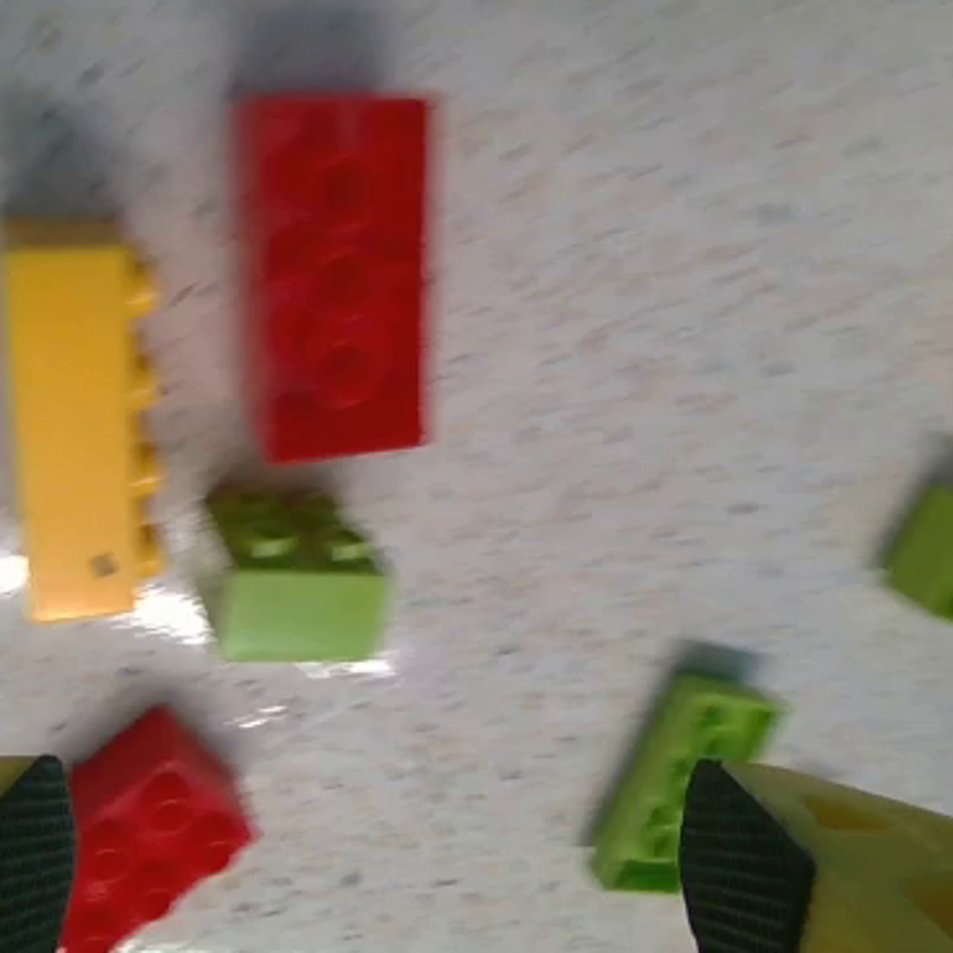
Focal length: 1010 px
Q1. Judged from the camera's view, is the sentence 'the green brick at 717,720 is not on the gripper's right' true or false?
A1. false

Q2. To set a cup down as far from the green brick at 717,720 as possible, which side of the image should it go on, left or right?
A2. left

